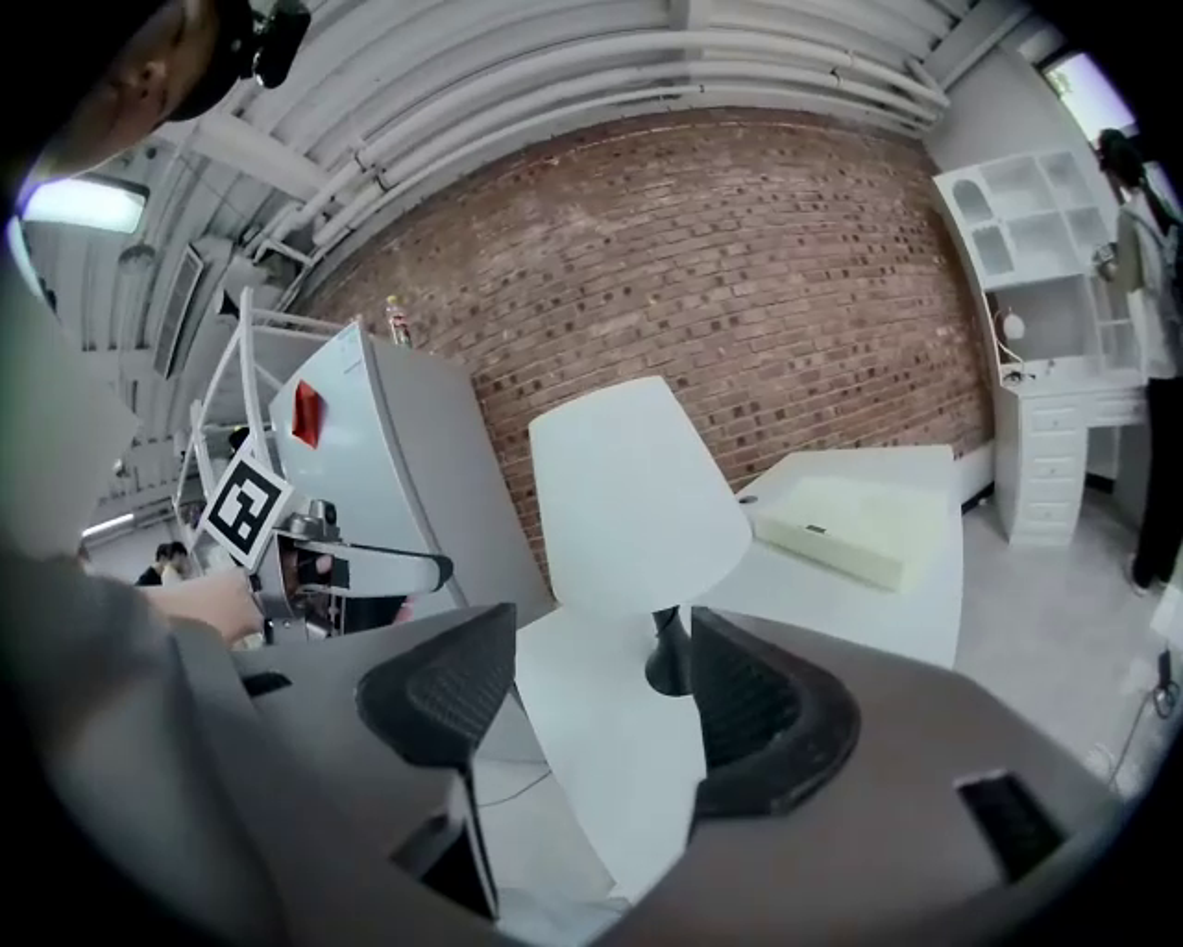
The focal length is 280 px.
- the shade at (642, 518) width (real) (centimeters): 17
